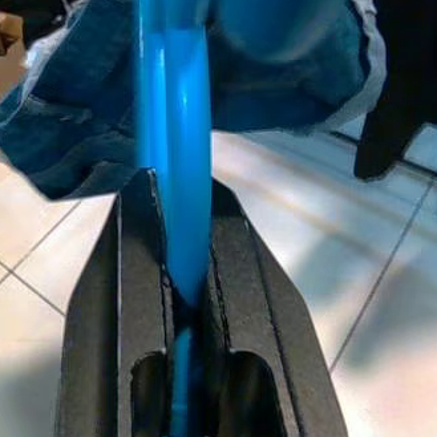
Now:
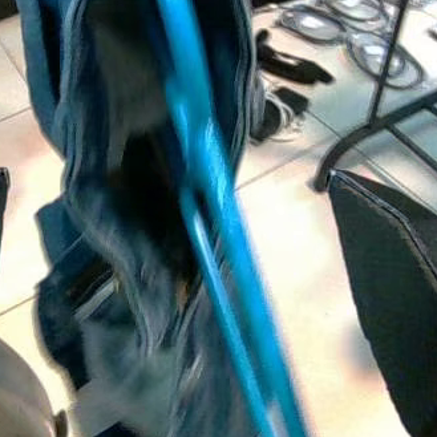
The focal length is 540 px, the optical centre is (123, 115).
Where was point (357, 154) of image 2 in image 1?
hidden
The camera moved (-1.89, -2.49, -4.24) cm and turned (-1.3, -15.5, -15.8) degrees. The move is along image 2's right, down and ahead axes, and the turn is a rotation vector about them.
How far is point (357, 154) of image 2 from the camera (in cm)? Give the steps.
In image 1: hidden, so can't triangulate
Estimated depth ≈ 121.3 cm
